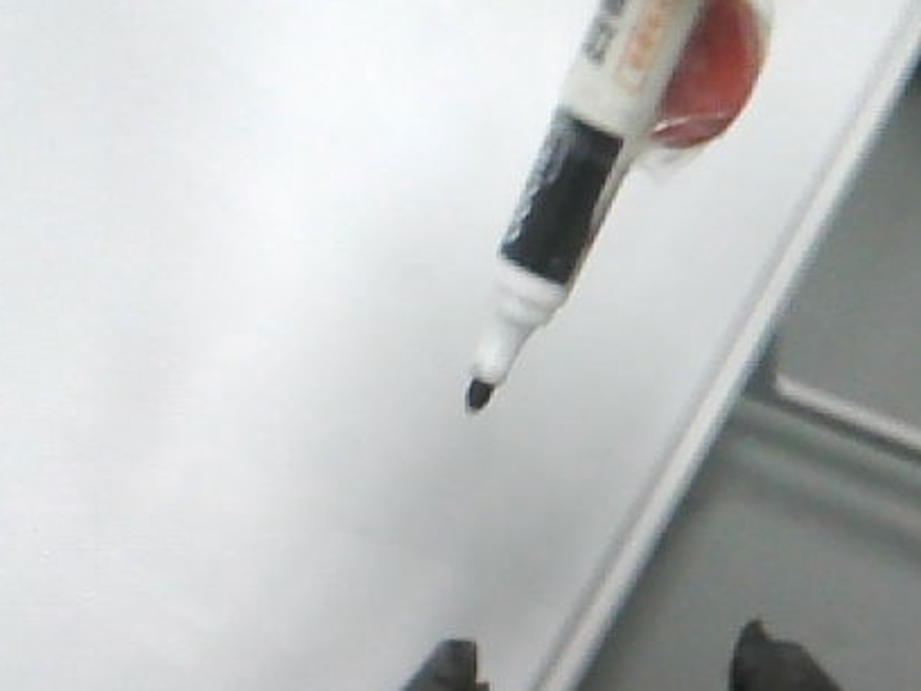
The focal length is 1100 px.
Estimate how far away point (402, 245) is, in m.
0.355
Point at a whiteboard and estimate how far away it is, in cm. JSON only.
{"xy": [204, 502], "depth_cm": 32.2}
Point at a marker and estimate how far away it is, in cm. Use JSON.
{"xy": [646, 16], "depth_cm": 16.8}
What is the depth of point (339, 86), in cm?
33.8
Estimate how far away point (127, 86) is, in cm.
30.3
